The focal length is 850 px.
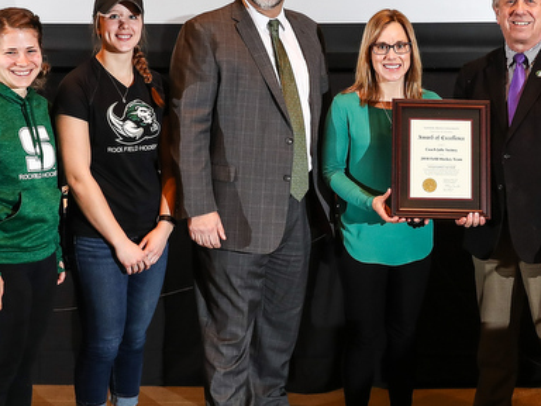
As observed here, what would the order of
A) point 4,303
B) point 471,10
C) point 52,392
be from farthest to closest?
1. point 471,10
2. point 52,392
3. point 4,303

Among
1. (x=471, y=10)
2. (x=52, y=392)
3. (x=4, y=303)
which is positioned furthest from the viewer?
(x=471, y=10)

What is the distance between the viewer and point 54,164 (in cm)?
256

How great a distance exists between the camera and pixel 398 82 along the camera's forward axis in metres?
2.76

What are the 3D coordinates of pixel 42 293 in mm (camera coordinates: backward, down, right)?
(-2576, 272, -677)

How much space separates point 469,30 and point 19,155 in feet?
9.29

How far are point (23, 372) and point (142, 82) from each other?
0.97 m

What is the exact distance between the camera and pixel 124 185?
269 cm

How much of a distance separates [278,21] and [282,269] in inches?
33.0

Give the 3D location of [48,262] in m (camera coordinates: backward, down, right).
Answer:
(-2.58, 0.18, -0.66)

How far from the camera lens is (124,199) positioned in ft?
8.83

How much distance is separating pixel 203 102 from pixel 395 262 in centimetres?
80

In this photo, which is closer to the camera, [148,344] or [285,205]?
[285,205]

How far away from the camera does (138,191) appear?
2709 mm

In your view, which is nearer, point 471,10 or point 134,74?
point 134,74

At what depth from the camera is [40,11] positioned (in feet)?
15.4

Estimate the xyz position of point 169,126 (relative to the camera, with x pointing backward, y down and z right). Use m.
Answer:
(-2.74, -0.24, -0.32)

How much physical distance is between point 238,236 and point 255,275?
18cm

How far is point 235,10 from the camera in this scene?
2.74 m

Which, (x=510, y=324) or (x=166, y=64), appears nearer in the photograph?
(x=510, y=324)

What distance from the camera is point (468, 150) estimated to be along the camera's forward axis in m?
2.61

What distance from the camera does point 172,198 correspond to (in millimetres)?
2780

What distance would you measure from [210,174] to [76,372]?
2.58 feet
